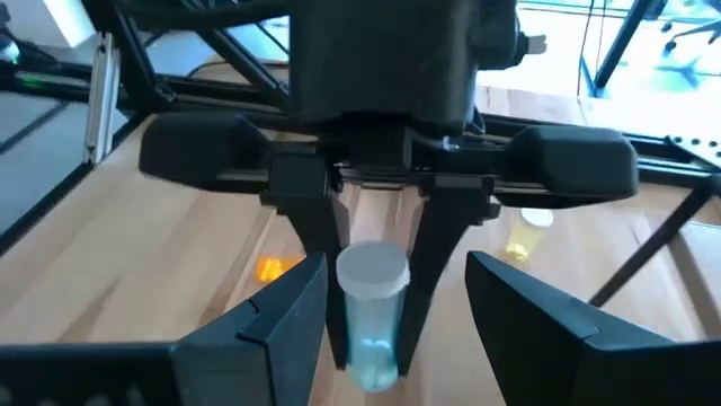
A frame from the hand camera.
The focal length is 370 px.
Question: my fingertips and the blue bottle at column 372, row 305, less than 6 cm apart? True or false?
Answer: True.

